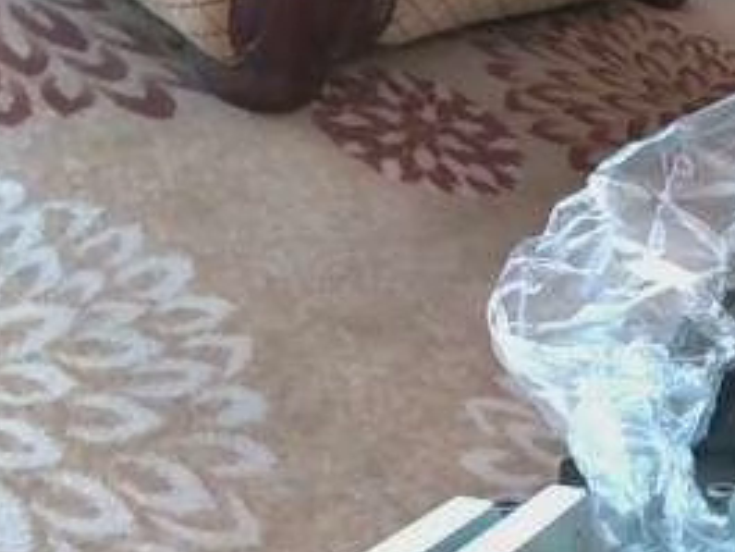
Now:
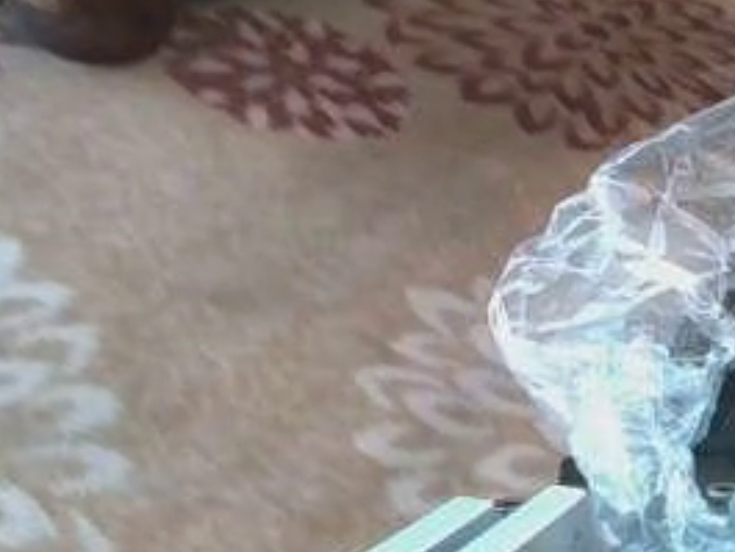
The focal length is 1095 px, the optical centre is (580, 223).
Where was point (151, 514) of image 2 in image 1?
[289, 501]
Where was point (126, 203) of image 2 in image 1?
[278, 235]
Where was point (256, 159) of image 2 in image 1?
[389, 205]
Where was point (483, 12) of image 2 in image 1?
[595, 88]
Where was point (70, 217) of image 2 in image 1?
[232, 243]
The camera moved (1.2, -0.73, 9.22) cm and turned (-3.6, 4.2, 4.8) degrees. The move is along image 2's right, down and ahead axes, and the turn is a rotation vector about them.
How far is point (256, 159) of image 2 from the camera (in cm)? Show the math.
In image 1: (389, 205)
Lens distortion: small
Without the rotation = (389, 205) rotated by (3.6, -4.2, -4.8) degrees = (301, 155)
Parallax in x = 301 - 256 = 45 px
Pixels from centre = 301 - 580 = -279 px
Depth = (focal length × move right - pixels from centre × move ahead) / parallax = (1095 × 1.2 - (-279) × 9.22) / 45 = (1314 - (-2572.38)) / 45 = 3886.38 / 45 = 86.4 cm
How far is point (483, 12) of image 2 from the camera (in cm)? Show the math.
In image 1: (595, 88)
Lens distortion: small
Without the rotation = (595, 88) rotated by (3.6, -4.2, -4.8) degrees = (500, 20)
Parallax in x = 500 - 483 = 17 px
Pixels from centre = 500 - 580 = -80 px
Depth = (focal length × move right - pixels from centre × move ahead) / parallax = (1095 × 1.2 - (-80) × 9.22) / 17 = (1314 - (-737.6)) / 17 = 2051.6 / 17 = 120.7 cm
